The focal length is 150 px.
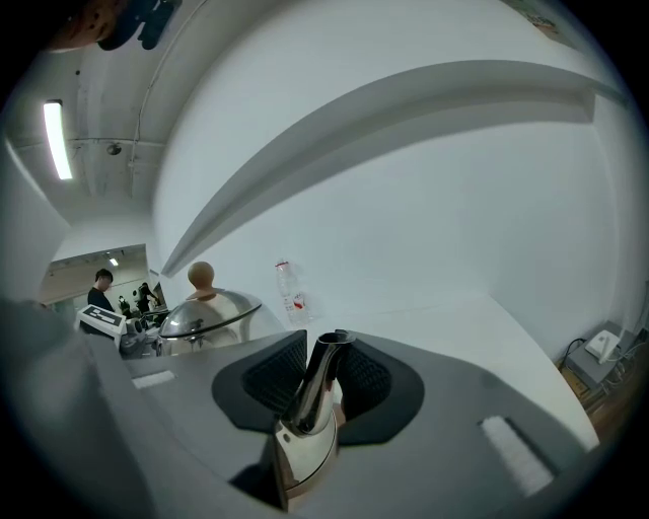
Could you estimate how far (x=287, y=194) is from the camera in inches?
23.96

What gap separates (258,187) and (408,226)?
2.211ft

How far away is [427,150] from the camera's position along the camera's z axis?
0.36m

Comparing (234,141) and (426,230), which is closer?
(426,230)

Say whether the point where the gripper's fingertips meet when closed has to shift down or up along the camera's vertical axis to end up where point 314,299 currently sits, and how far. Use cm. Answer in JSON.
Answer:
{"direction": "down", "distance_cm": 13.1}

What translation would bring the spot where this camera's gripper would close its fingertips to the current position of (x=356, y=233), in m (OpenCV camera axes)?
(0.113, -0.133, 0.409)

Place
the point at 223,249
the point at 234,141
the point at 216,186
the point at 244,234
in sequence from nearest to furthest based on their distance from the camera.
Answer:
the point at 234,141 → the point at 216,186 → the point at 244,234 → the point at 223,249

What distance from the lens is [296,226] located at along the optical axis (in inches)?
24.34

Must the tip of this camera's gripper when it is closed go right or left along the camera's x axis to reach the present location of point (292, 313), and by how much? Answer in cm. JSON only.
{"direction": "left", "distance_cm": 13.2}

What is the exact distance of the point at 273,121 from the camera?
15.70 inches

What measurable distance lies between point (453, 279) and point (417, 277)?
0.12m

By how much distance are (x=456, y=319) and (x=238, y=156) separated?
994mm

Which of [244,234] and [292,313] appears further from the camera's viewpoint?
[244,234]

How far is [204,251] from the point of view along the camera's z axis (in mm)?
1059

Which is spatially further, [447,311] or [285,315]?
[285,315]

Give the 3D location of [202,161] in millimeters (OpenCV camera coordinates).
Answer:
(-692, -537, 639)

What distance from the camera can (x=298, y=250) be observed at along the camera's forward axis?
63.6cm

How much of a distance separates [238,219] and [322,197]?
0.53m

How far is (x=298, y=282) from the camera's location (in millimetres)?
667

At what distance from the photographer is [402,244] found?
0.45 m

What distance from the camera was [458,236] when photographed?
0.37 meters

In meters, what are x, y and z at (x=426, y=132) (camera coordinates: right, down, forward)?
(0.314, -0.389, 0.345)

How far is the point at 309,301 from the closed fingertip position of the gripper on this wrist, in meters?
0.58

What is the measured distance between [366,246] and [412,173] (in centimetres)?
27.6

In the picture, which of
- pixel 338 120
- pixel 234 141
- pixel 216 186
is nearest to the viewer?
pixel 338 120

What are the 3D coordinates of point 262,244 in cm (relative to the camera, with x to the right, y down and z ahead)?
(-31.4, -6.1, 72.6)

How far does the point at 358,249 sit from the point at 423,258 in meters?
0.21
